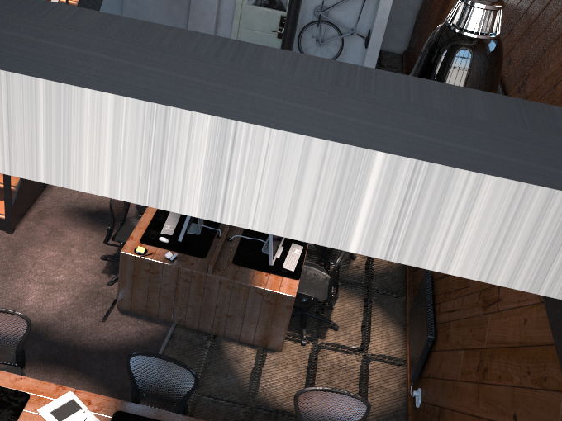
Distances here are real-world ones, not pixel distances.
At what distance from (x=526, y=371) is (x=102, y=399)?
3.06m

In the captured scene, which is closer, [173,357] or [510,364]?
[510,364]

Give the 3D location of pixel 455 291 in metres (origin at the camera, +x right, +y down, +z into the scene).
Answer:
(1.51, 0.71, 6.44)

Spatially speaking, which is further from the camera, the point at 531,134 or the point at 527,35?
the point at 527,35

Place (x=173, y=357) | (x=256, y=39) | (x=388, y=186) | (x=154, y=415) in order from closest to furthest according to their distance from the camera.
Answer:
(x=388, y=186)
(x=154, y=415)
(x=173, y=357)
(x=256, y=39)

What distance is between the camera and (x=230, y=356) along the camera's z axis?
7166 mm

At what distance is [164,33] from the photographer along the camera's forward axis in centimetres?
42

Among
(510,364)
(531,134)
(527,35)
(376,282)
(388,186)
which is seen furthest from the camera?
(376,282)

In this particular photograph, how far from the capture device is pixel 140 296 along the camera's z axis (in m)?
7.28

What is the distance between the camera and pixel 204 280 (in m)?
7.02

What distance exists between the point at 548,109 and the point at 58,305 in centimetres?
735

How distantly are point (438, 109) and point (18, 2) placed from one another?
25cm

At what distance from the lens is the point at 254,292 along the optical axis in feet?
22.9

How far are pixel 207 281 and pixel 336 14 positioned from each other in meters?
6.15

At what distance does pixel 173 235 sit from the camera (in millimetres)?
7369

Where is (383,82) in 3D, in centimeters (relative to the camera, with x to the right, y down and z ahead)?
(6, -7, 41)

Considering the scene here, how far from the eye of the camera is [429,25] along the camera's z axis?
1225 centimetres

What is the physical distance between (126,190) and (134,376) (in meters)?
5.56

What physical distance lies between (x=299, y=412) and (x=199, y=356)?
171cm

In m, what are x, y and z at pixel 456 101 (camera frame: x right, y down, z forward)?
(0.10, -0.06, 0.41)

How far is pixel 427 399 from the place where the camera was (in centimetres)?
658

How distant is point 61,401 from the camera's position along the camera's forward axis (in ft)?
17.8
